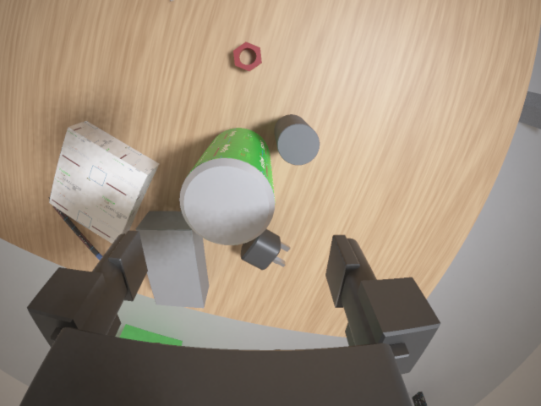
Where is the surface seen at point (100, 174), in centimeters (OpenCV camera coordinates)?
(-17.8, -3.0, 26.0)

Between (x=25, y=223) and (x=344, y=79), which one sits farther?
(x=25, y=223)

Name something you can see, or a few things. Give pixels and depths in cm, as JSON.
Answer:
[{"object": "pencil", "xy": [79, 233], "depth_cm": 32.8}, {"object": "nut", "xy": [245, 47], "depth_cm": 23.9}, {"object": "charger", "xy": [264, 250], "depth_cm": 30.6}, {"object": "can", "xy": [230, 189], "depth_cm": 18.3}, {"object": "cylinder", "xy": [296, 139], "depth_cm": 22.9}, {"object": "box", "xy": [174, 260], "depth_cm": 30.0}]

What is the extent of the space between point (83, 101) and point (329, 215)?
31.9 cm

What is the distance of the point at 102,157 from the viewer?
25.3 centimetres

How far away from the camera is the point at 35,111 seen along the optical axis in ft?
0.850

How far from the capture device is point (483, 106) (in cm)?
27.4

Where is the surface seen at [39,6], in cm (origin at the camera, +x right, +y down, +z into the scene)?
(-27.5, -24.2, 20.2)

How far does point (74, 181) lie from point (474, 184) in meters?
0.498

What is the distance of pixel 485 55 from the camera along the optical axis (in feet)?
0.810

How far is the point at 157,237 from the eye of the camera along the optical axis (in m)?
0.287

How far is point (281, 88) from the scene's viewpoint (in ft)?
0.884

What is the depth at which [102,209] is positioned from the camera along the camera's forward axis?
10.92 inches

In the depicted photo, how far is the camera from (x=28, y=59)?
230mm

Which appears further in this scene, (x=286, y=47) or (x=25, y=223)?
(x=25, y=223)

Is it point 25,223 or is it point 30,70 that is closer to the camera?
point 30,70

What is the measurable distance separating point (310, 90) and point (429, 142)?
0.155m

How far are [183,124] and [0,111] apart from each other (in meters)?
0.286
